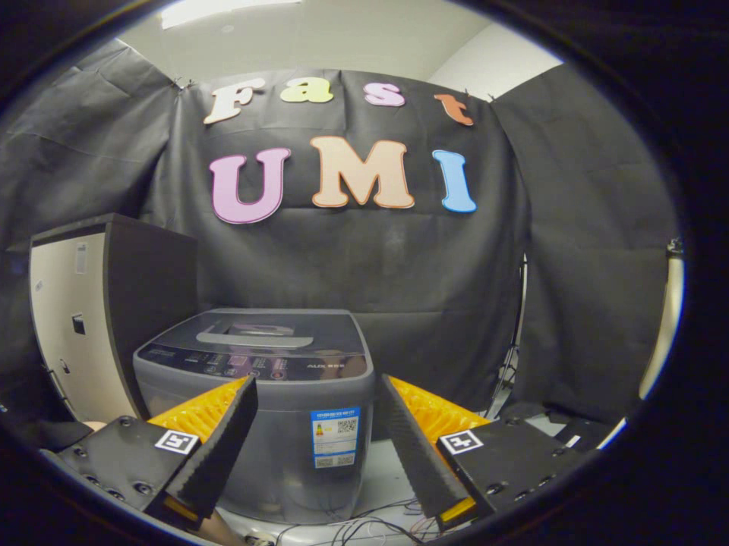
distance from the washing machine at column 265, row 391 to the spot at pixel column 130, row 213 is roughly 915 mm
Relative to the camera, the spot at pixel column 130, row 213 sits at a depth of 583 mm.
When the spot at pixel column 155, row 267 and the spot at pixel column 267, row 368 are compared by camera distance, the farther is the spot at pixel column 155, row 267.
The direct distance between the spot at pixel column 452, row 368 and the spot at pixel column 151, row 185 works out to 1416 mm.
